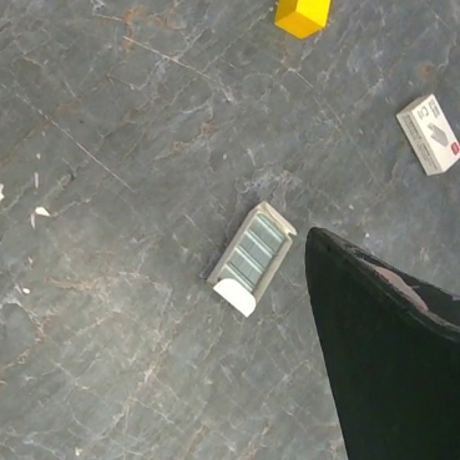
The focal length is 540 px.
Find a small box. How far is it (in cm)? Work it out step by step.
Position in the image: (423, 121)
Endpoints: (413, 102), (448, 169)
Apparent size = √((448 − 413)² + (169 − 102)²) = 76 px
Actual size ≈ 5.8 cm
Distance = focal length × actual size / apparent size = 540 × 5.8 / 76 = 41.2 cm
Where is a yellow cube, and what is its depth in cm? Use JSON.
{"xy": [302, 15], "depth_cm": 35.8}
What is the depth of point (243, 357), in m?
0.33
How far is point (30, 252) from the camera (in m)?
0.29
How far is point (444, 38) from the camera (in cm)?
45.2
